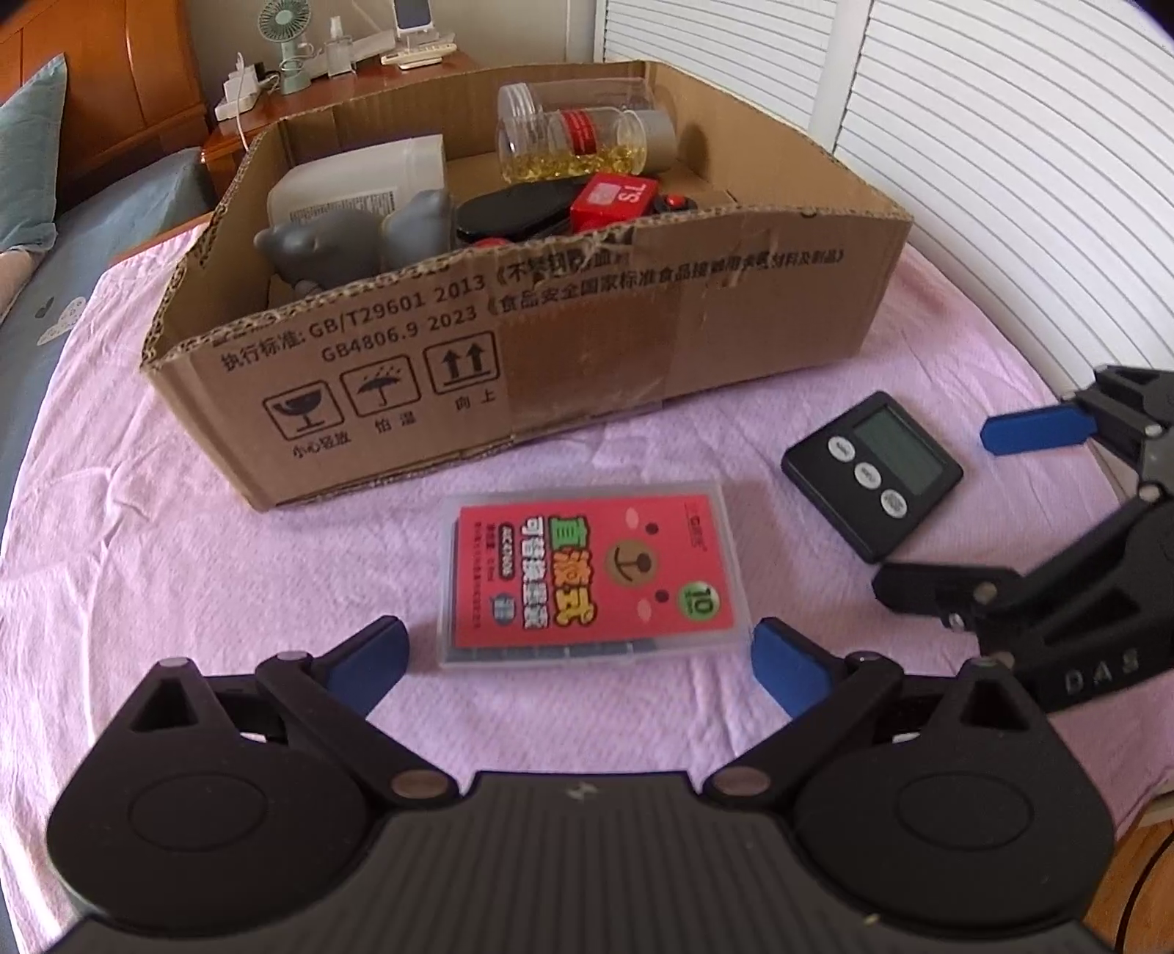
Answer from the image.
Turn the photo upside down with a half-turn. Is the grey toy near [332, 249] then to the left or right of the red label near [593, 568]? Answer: right
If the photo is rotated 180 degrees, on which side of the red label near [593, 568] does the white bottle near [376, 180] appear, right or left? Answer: right
